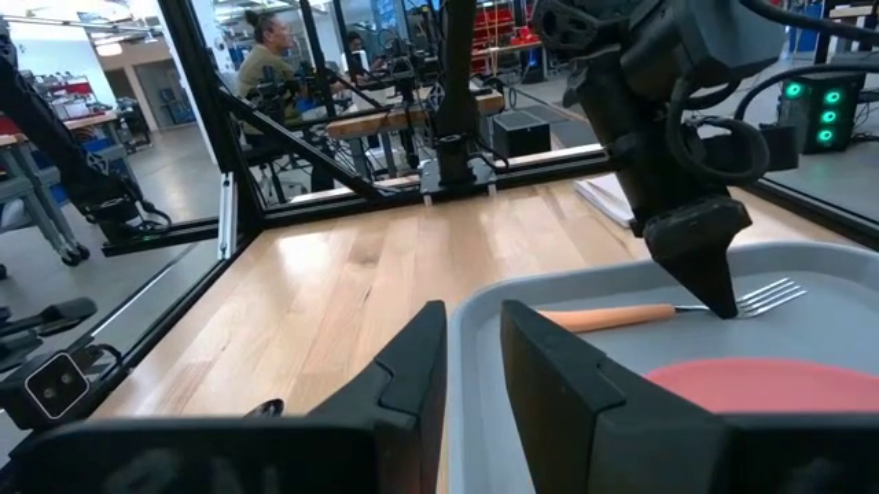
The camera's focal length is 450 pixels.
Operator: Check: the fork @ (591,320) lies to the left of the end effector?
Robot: Nope
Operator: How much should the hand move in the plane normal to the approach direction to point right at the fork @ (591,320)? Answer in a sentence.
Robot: The sideways and vertical offset from the gripper's axis to the fork @ (591,320) is 0.112 m to the right and 0.126 m down.
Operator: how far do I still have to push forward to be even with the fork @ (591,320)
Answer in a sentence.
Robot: Moving straight along its axis, the tool tip reaches the level of the fork @ (591,320) after 0.218 m.
